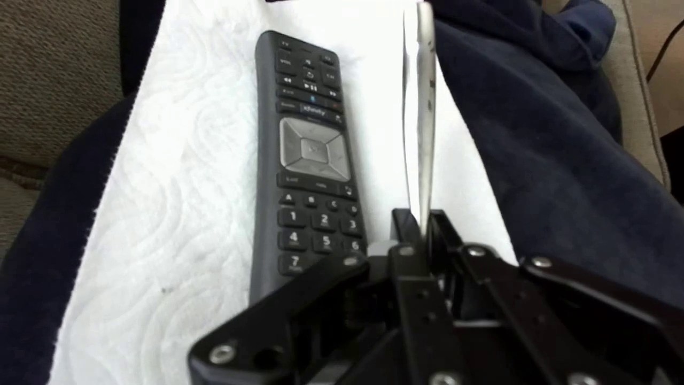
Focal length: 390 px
The spot at pixel [304, 252] is how far from the camera?
=> 0.156 m
How much extra distance from the camera does the spot at pixel [484, 91] have compared with the black Xfinity remote at [315, 149]?
=> 0.056 m
What depth does the camera see the spot at pixel [259, 287] at?
=> 0.148 m
the white paper towel at [176, 214] vs the spot at pixel [326, 106], which is further away
=> the spot at pixel [326, 106]
The metal spoon at [426, 117] is how far from the camera?
=> 0.158 m
What's the length of the vector from the white paper towel at [176, 214] to the black Xfinity remote at [315, 149]?
=> 0.068 m
Where along the depth axis is the spot at pixel [463, 148], counting from the camera?
=> 0.214 m
Measured from the camera, is the spot at pixel [629, 32] farther than the spot at pixel [178, 66]?
=> yes
